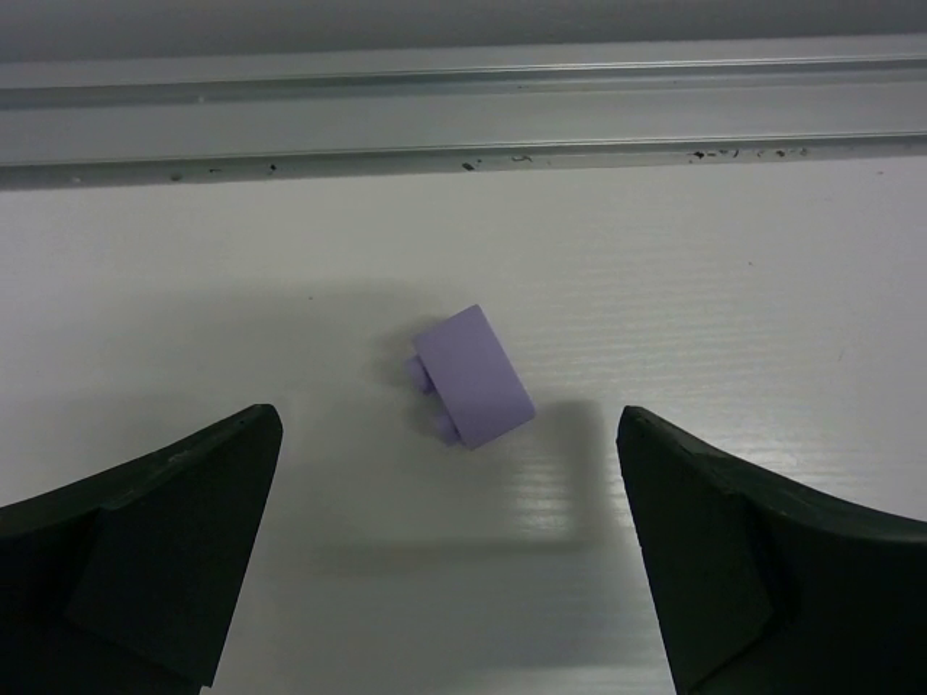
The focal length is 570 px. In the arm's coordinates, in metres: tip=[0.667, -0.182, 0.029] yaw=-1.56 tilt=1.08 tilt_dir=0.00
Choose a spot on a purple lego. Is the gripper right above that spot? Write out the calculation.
Purple lego: pixel (461, 362)
Going straight down, the gripper lands at: (444, 417)
Offset right in the picture ≈ 0.004 m
Offset up in the picture ≈ 0.012 m
Picture right, in the arm's axes = (cos(yaw), sin(yaw)) = (cos(-1.56), sin(-1.56)) = (0.011, -1.000)
Picture up, in the arm's axes = (-sin(yaw), cos(yaw)) = (1.000, 0.011)
Move = offset right * picture right + offset up * picture up = 0.004 * (0.011, -1.000) + 0.012 * (1.000, 0.011) = (0.012, -0.004) m
Target = tip + move = (0.667, -0.182) + (0.012, -0.004) = (0.679, -0.186) m
Length of the move = sqrt(0.012^2 + (-0.004)^2) = 0.013 m
Lined up (within 0.02 m)? 0.013 < 0.02, so yes
